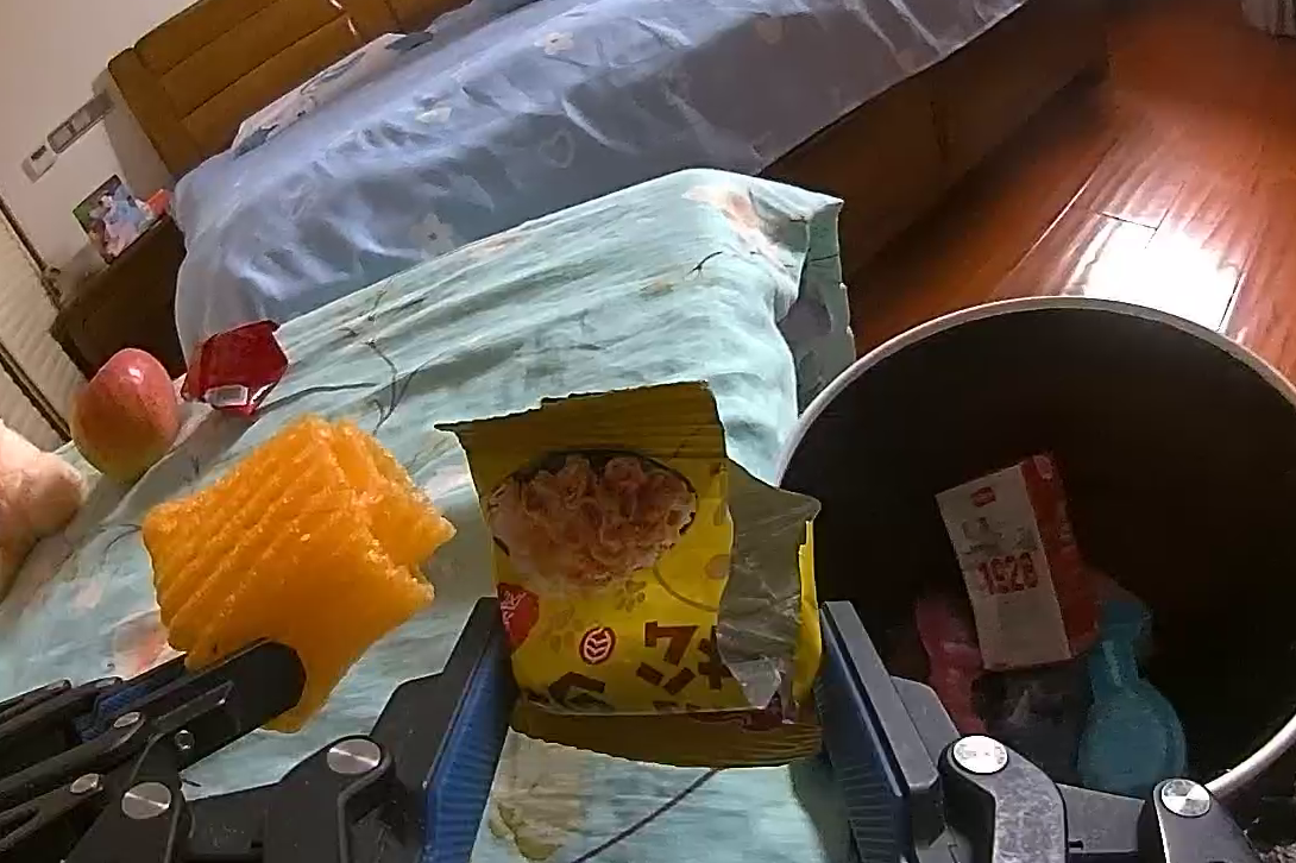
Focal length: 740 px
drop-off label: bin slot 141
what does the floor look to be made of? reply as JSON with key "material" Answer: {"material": "wood"}
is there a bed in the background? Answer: Yes, there's a bed with a wooden headboard behind the nearer cloth-covered surface.
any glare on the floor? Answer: Yes, there's a bright patch of reflected light on the floor at the upper right.
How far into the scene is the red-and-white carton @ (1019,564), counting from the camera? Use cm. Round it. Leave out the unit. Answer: 27
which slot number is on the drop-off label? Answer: The drop-off label says slot 141.
